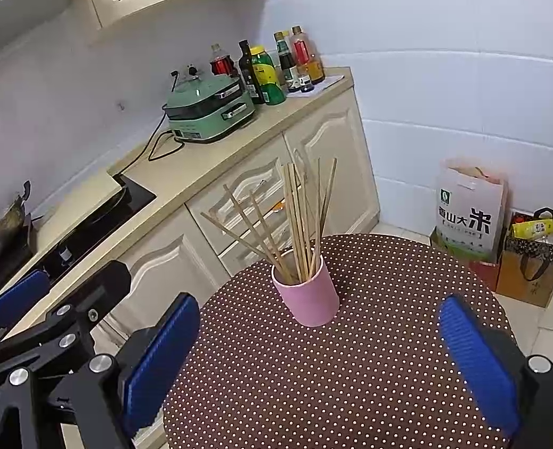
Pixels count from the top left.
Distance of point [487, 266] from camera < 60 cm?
nope
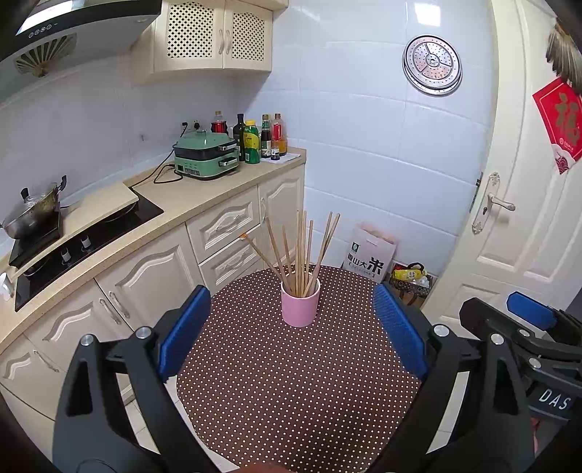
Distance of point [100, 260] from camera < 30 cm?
nope
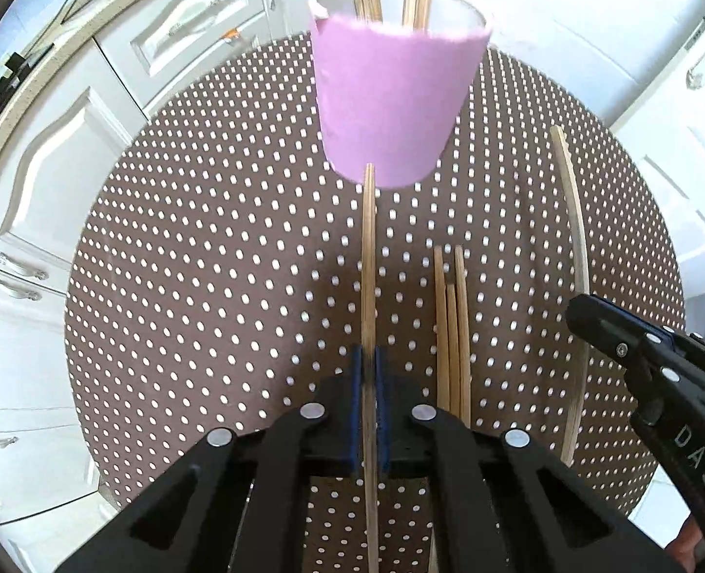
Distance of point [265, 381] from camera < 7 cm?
nope
